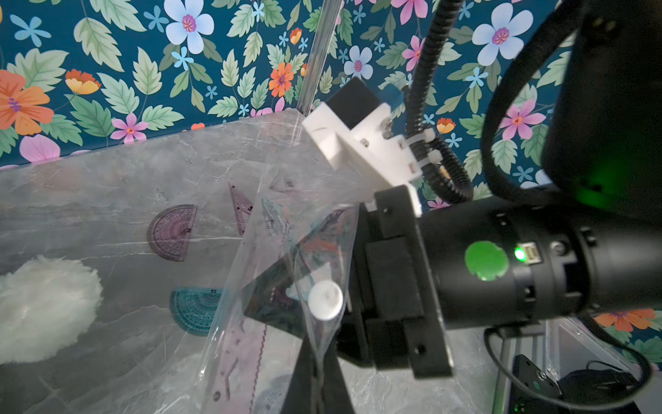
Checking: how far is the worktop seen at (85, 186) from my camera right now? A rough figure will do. About 14 inches from the camera.
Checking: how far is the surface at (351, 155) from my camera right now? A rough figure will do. About 6 inches from the camera.
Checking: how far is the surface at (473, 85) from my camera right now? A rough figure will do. About 20 inches from the camera.
